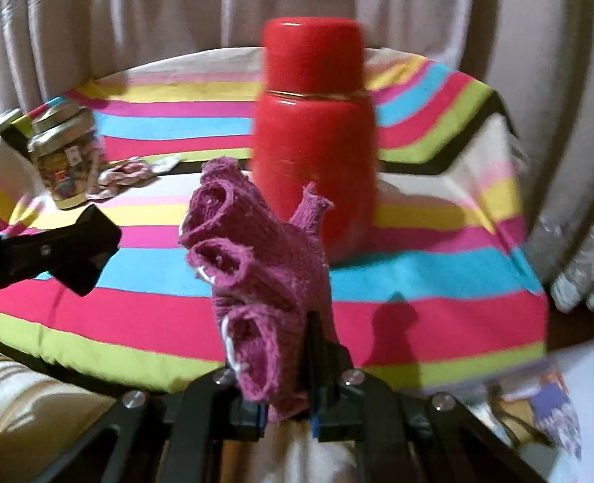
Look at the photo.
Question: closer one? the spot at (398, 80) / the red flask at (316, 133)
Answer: red flask at (316, 133)

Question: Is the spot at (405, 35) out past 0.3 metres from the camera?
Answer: yes

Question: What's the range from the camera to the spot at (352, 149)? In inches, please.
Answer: 8.7

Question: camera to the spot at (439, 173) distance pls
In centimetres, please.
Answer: 42.7

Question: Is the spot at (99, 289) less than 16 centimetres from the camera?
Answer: no

